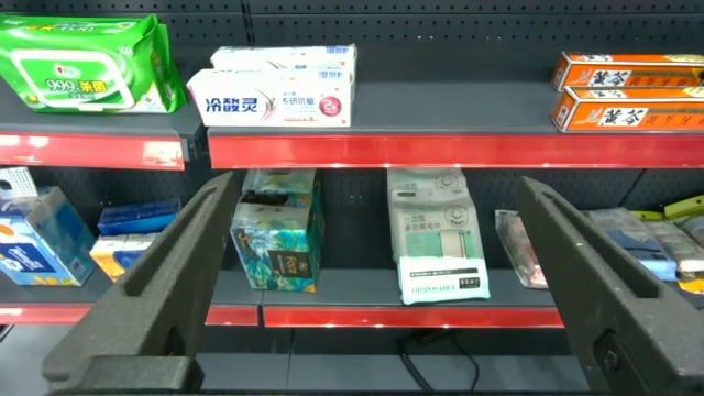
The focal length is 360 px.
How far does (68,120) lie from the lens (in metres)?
0.462

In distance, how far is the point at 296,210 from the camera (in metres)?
0.627

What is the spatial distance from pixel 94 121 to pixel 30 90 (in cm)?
7.8

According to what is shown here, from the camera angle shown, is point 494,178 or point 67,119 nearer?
point 67,119

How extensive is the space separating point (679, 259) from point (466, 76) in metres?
0.628

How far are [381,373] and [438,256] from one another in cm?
44.4

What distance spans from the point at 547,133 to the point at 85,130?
1.875 feet

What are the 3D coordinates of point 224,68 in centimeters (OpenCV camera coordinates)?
(-16.8, -18.6, 48.5)

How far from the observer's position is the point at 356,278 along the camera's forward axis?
29.85 inches

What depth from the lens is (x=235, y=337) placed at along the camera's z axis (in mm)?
1023

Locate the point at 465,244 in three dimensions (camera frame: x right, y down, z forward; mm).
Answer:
(234, 78, 724)

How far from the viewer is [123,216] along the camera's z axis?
703mm

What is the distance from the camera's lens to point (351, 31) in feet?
2.084

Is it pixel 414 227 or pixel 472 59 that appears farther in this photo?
pixel 414 227

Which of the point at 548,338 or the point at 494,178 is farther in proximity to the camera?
the point at 548,338

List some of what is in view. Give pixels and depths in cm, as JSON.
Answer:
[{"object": "pale pouch", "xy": [435, 237], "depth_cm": 72.4}, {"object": "teal box", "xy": [277, 237], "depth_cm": 62.1}]

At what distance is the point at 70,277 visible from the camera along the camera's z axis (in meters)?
0.743

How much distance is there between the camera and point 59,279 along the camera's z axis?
0.753 meters
